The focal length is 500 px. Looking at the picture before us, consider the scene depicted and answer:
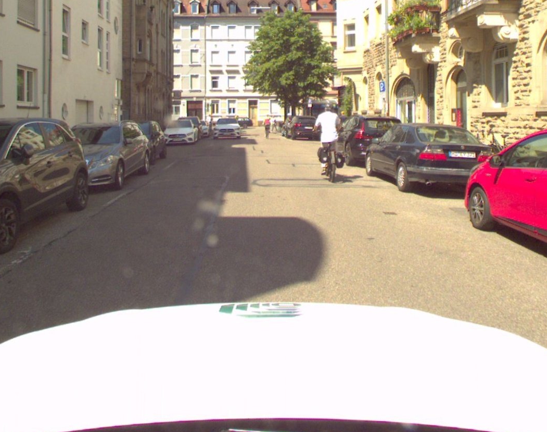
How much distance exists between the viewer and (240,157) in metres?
18.3

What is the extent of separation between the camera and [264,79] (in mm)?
42601

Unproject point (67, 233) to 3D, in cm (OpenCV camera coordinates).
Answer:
(-279, 21, 691)

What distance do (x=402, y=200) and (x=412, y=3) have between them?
11.9 m

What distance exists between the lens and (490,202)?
22.8 ft

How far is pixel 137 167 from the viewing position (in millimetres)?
14151

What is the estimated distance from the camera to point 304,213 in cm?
800

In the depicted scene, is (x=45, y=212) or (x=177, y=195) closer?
(x=45, y=212)

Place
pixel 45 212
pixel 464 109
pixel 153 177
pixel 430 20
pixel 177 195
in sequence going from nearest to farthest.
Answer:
pixel 45 212, pixel 177 195, pixel 153 177, pixel 464 109, pixel 430 20

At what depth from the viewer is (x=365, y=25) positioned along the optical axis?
98.2 ft

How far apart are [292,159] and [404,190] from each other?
7.37 meters

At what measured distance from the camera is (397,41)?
20584mm

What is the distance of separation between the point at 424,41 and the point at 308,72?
23.7 metres

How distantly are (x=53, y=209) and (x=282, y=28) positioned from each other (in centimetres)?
3654

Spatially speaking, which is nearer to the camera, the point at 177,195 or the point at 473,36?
the point at 177,195

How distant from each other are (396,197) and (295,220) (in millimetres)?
3114

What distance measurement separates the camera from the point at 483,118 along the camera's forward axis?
51.5 ft

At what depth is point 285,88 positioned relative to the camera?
140 feet

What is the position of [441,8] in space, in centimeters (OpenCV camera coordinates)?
(637, -766, 1815)

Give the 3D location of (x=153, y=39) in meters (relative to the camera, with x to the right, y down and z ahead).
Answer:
(-8.90, -12.71, 35.25)

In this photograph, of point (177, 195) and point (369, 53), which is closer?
point (177, 195)

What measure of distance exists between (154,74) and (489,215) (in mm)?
32919

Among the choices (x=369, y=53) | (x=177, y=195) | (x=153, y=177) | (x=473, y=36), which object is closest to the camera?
(x=177, y=195)
